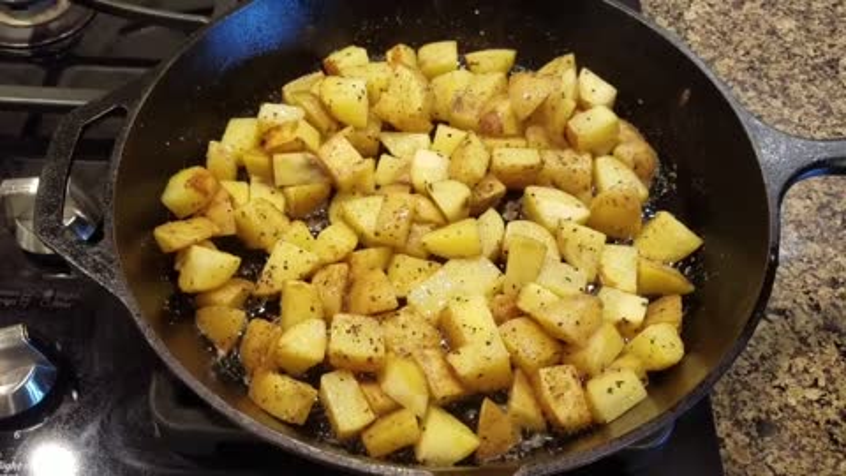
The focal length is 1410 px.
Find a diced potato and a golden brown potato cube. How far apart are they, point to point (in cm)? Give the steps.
Diced potato: at (667, 238), depth ≈ 70.8 cm
Golden brown potato cube: at (571, 318), depth ≈ 65.5 cm
Difference in the image plane ≈ 6.5 cm
Depth difference = 70.8 - 65.5 = 5.3 cm
Straight-line distance = sqrt(difference in the image plane^2 + depth difference^2) = sqrt(6.5^2 + 5.3^2) = 8.4 cm
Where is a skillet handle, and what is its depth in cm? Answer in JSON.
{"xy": [57, 189], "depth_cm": 61.7}
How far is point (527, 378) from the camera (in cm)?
65.9
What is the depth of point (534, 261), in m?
0.690
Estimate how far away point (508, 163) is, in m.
0.724
